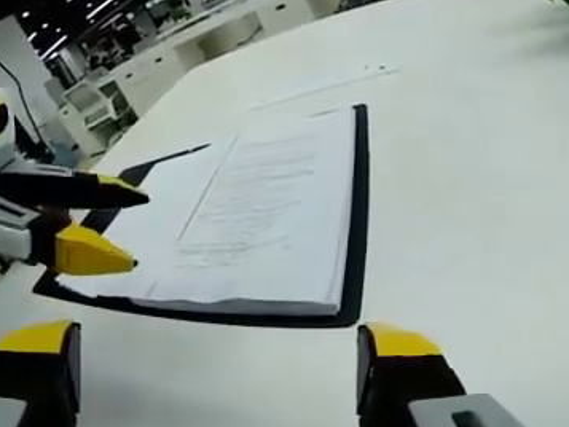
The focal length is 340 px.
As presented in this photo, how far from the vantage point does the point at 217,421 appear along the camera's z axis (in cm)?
20.0

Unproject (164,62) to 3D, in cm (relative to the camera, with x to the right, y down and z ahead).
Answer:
(-95.1, -124.8, 245.5)

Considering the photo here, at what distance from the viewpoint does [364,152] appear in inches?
14.43

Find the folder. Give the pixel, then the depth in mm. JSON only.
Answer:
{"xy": [271, 201], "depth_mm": 352}

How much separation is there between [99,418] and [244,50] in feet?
3.62

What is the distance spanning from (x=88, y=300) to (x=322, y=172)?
0.31m

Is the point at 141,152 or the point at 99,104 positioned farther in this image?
the point at 99,104

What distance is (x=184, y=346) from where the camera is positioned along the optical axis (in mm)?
260

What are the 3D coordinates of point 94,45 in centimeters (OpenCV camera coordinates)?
(-288.3, -265.5, 419.2)

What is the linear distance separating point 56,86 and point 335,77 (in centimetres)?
388.3

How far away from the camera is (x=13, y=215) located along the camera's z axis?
15.8 centimetres

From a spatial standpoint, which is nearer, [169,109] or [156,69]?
[169,109]

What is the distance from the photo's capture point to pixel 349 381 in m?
0.20

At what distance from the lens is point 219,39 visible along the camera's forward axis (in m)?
3.14

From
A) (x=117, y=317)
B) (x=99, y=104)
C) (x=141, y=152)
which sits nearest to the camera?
(x=117, y=317)

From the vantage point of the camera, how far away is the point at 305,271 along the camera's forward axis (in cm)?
26.5

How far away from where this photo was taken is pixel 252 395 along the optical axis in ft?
0.69

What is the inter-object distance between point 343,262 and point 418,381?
16.3 cm
